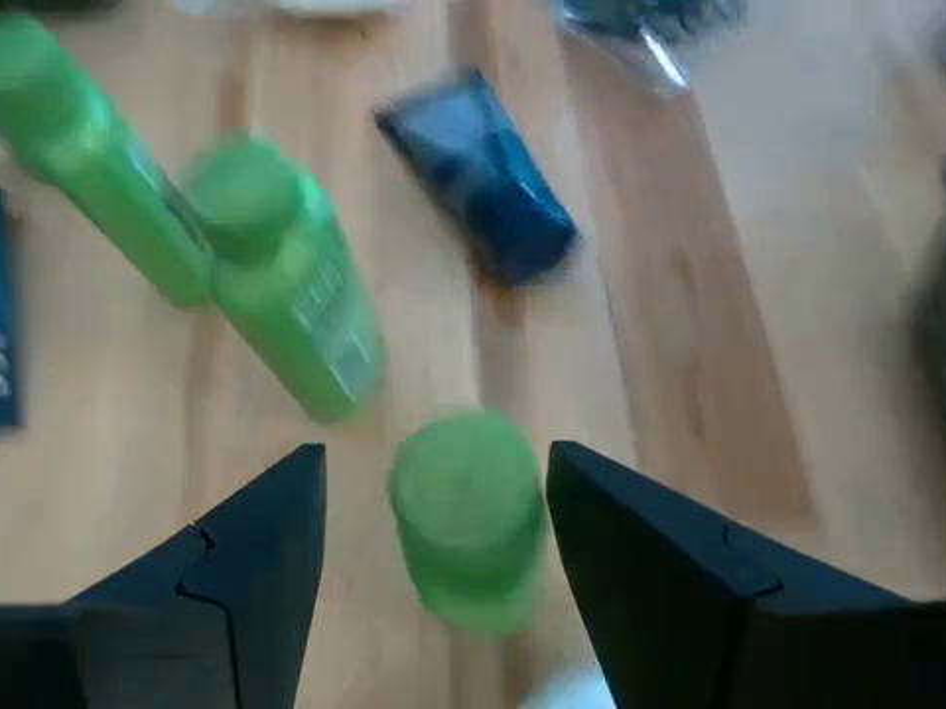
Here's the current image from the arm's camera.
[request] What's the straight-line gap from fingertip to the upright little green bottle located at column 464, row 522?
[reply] It measures 0.8 inches.
